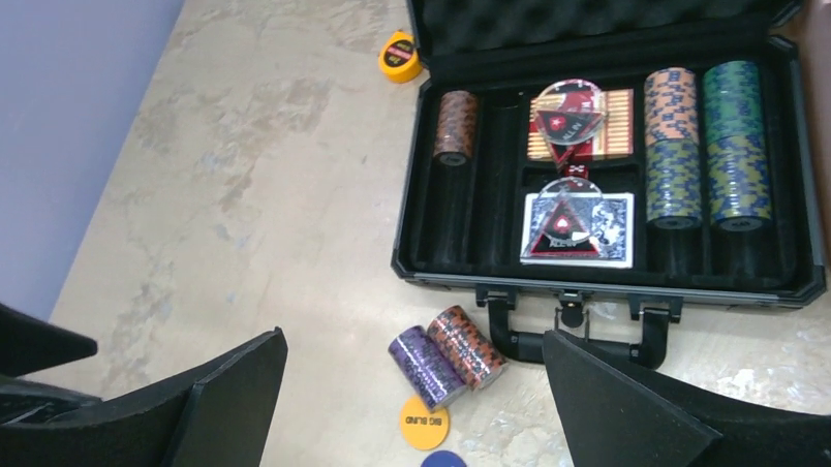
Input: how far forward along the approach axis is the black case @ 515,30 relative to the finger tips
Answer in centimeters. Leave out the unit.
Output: 36.2
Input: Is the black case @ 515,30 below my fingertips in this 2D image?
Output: No
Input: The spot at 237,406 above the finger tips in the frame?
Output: No
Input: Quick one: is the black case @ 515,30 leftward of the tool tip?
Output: No
